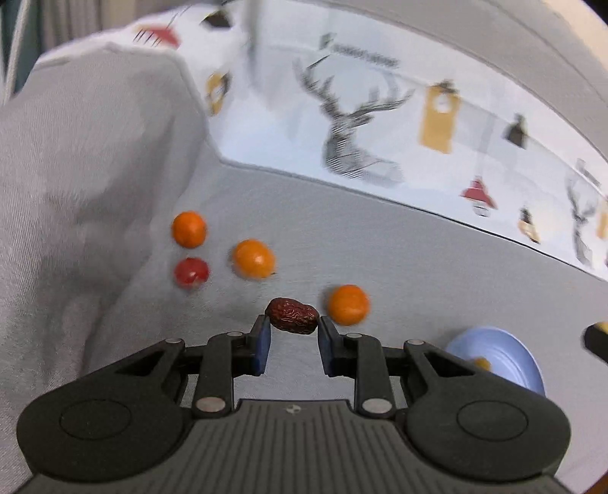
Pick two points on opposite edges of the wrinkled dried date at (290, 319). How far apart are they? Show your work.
True size ≈ 2.0 cm
Edges: (287, 332), (295, 299)
Size in pixels = √((295 - 287)² + (332 - 299)²) = 34 px
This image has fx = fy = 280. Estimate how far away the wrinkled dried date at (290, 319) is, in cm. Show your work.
Depth = focal length · true size / size in pixels = 280 · 2.0 / 34 = 16.5 cm
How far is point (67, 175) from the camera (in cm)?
13.4
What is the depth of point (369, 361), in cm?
8.4
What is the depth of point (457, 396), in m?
0.058
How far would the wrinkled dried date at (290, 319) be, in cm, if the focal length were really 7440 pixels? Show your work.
Depth = focal length · true size / size in pixels = 7440 · 2.0 / 34 = 437.6 cm
